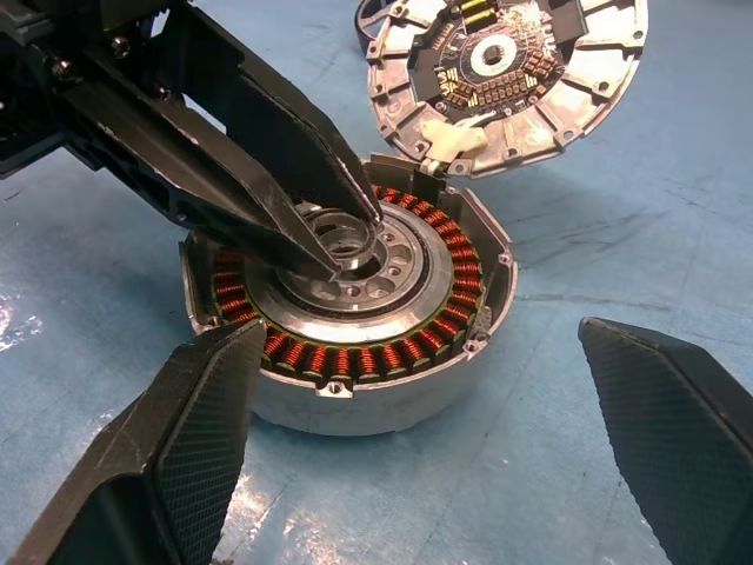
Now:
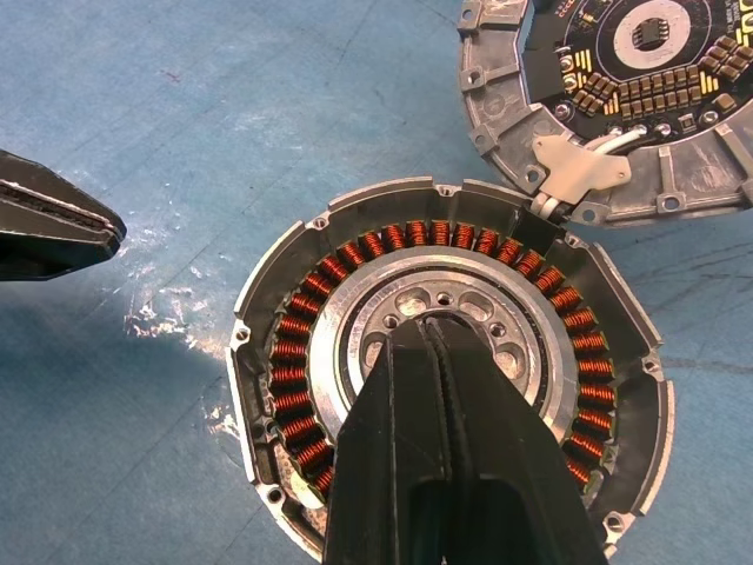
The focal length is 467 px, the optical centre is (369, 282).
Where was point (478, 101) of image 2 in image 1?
[383, 106]
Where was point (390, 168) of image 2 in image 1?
hidden
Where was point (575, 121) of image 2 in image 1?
[450, 113]
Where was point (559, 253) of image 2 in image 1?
[444, 202]
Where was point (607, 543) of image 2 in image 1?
[464, 356]
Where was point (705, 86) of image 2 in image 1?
[529, 82]
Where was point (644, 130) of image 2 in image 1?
[494, 112]
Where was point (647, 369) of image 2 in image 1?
[502, 261]
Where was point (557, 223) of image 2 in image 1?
[438, 177]
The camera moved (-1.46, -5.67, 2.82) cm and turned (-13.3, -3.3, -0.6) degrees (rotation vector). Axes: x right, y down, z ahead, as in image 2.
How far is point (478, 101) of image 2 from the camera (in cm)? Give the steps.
Same point in image 1: (383, 106)
Lens distortion: small
With the camera's turn undone = (383, 106) rotated by (13.3, 3.3, 0.6) degrees = (416, -33)
Disparity in y = -33 − 101 = -134 px
Pixels from centre = -33 − 282 = -315 px
Depth = (focal length × move down − pixels from centre × move ahead) ÷ disparity = (467 × (-5.67) − (-315) × 2.82) ÷ (-134) = (-2647.89 − (-888.3)) ÷ (-134) = -1759.59 ÷ (-134) = 13.1 cm
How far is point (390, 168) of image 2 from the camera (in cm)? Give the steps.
Same point in image 1: hidden, so can't triangulate
Depth ≈ 17.0 cm
